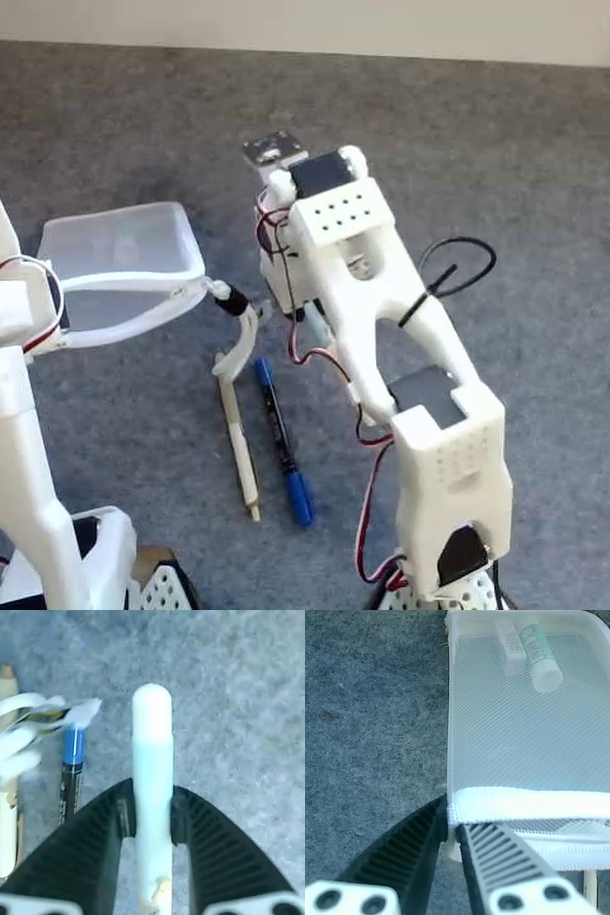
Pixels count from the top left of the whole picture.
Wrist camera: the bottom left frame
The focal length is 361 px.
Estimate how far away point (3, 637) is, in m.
0.165
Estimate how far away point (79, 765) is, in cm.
18.7
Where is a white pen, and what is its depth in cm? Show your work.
Pixel: (151, 746)
Endpoints: (134, 799), (171, 799)
Span in the image = 171 - 134 = 37 px
True span ≈ 1.3 cm
Depth = focal length × true span / span in the image = 361 × 1.3 / 37 = 12.7 cm
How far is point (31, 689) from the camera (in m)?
0.176
